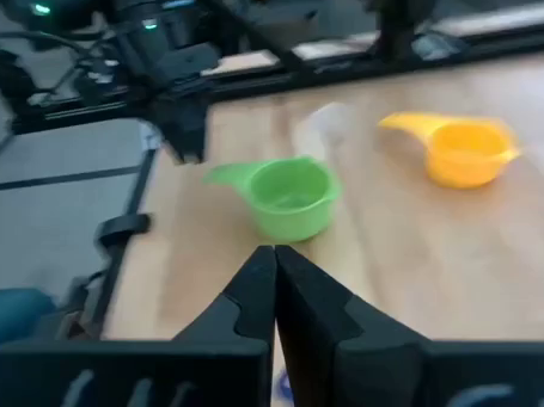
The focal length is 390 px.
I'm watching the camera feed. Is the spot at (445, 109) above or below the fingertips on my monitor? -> The spot at (445, 109) appears above the fingertips in the image.
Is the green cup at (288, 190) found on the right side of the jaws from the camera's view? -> yes
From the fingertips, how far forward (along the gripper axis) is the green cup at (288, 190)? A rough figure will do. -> Along the tool axis, the green cup at (288, 190) sits beyond the tool tip by 0.26 m.
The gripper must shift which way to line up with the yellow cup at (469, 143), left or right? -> Measured against the claw, the yellow cup at (469, 143) lies right.
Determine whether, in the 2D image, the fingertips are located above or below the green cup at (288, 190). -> The fingertips appear below the green cup at (288, 190) in the 2D image.
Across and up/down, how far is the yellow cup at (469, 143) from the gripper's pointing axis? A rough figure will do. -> Aligning the claw with the yellow cup at (469, 143) in the gripper's frame takes 0.21 m to the right and 0.03 m down.
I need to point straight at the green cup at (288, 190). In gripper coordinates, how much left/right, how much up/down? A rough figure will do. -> In the end effector's frame, pointing the fingers straight at the green cup at (288, 190) calls for a shift of 0.04 m to the right and 0.07 m down.
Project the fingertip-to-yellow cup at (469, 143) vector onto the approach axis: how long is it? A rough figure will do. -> To be level with the yellow cup at (469, 143), the gripper must still advance 0.27 m.
